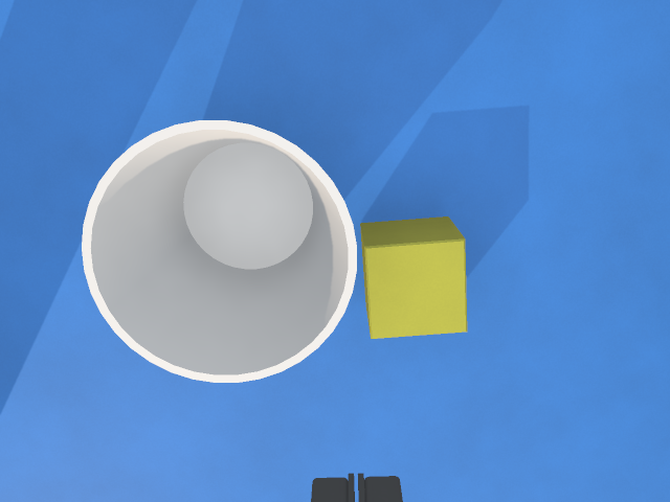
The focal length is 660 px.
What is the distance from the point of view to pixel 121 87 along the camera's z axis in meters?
0.280

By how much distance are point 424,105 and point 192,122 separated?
117mm

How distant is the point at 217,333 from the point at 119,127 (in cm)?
10.3

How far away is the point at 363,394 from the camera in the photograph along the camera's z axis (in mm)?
321

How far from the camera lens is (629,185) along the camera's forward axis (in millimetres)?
293

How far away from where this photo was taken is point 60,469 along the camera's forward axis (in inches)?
13.07

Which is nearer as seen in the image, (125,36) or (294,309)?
(294,309)

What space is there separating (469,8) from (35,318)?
0.786 ft

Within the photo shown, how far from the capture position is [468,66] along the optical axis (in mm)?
278

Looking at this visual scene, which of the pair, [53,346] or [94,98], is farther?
[53,346]

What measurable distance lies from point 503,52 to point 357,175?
0.262 ft

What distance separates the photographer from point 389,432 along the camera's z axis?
1.074ft

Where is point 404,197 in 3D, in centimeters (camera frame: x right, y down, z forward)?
(3.1, -2.4, 29.4)

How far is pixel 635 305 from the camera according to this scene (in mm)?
309

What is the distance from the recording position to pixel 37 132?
0.934 ft

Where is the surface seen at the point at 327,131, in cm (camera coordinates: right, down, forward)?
(-0.3, -5.2, 28.5)

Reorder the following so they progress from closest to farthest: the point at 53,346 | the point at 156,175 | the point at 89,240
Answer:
the point at 89,240, the point at 156,175, the point at 53,346

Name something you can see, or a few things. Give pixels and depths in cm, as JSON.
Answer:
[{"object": "block", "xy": [414, 277], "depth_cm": 26.3}, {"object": "cup", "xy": [219, 251], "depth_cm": 29.6}]
